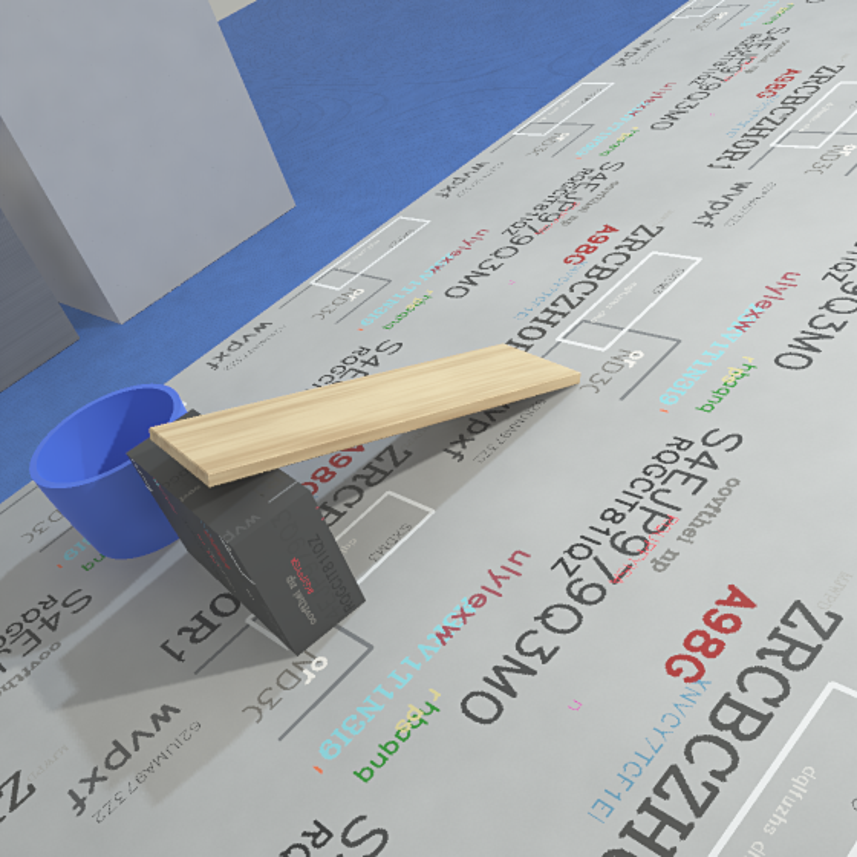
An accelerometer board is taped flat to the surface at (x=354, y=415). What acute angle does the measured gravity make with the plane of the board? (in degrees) 68 degrees
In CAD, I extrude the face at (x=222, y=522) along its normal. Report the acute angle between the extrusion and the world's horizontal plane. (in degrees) 89 degrees
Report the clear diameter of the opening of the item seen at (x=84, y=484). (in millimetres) 69 millimeters
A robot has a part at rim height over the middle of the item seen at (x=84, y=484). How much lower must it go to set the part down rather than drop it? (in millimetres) 41 millimeters
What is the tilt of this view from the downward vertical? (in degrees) 56 degrees
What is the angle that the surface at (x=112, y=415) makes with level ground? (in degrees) 86 degrees
